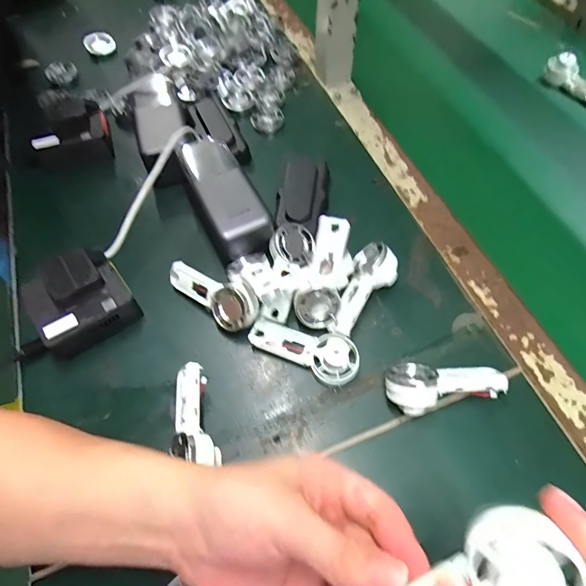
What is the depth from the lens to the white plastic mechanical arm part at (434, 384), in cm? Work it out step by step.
Edges: (385, 389), (508, 389)
True size parallel to the image plane ≈ 9.8 cm
Size in pixels = 508 - 385 = 123 px
Focal length ≈ 400 px
Depth = focal length × true size / size in pixels = 400 × 9.8 / 123 = 31.9 cm
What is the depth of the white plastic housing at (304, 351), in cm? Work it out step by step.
Edges: (259, 319), (358, 373)
True size parallel to the image plane ≈ 9.5 cm
Size in pixels = √((358 - 259)² + (373 - 319)²) = 113 px
Depth = focal length × true size / size in pixels = 400 × 9.5 / 113 = 33.6 cm
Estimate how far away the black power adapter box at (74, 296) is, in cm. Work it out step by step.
Edges: (32, 323), (119, 274)
True size parallel to the image plane ≈ 8.9 cm
Size in pixels = √((119 - 32)² + (323 - 274)²) = 100 px
Depth = focal length × true size / size in pixels = 400 × 8.9 / 100 = 35.6 cm
